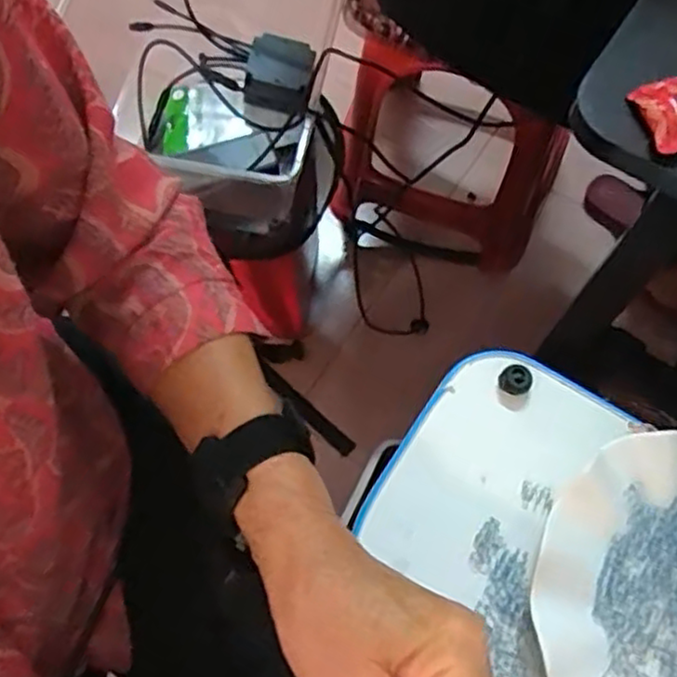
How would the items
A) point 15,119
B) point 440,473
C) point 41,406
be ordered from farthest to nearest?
point 440,473
point 41,406
point 15,119

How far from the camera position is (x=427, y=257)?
119.5cm

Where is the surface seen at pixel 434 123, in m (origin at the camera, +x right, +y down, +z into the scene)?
(0.182, -0.407, 1.323)

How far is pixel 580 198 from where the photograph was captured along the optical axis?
126.8 centimetres

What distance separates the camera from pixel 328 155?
112.4 cm

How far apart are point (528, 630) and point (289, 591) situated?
152mm

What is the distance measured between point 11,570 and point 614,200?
3.715 ft

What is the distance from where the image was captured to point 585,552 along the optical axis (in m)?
0.368

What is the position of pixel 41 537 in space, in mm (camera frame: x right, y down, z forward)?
(-152, 102, 358)

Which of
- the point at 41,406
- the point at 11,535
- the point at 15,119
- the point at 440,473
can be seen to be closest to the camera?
the point at 15,119

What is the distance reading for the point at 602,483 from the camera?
379 mm

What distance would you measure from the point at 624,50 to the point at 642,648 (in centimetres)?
32.0

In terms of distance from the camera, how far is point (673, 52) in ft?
1.293

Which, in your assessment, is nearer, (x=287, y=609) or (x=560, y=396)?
(x=287, y=609)

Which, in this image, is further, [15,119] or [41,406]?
[41,406]

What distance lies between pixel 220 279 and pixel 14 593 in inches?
7.57

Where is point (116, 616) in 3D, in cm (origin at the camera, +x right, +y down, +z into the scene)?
(-14.7, 18.3, 46.3)

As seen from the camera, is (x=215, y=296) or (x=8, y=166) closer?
(x=8, y=166)

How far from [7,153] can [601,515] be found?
0.335 metres

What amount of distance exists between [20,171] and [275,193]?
1.779 feet

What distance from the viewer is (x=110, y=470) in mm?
453

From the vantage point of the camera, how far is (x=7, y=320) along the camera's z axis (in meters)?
0.274

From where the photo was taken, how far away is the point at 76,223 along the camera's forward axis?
0.328 metres
